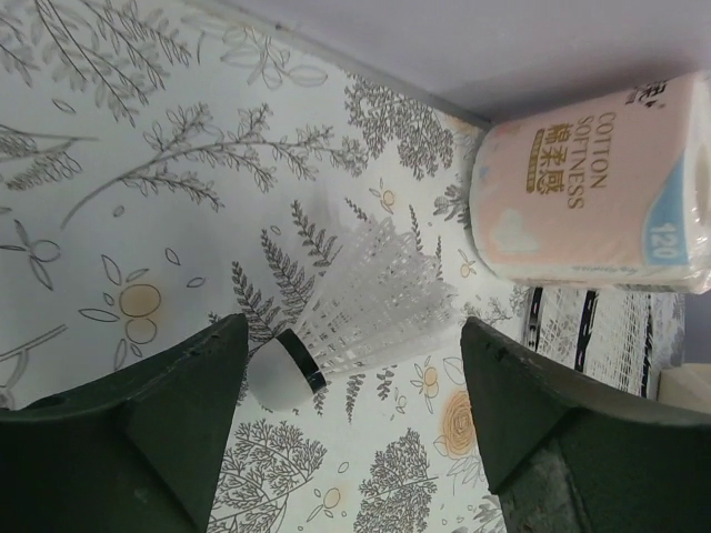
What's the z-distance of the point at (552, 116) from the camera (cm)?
24
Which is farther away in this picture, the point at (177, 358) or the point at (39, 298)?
point at (39, 298)
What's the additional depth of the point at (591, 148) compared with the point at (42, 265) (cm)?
8
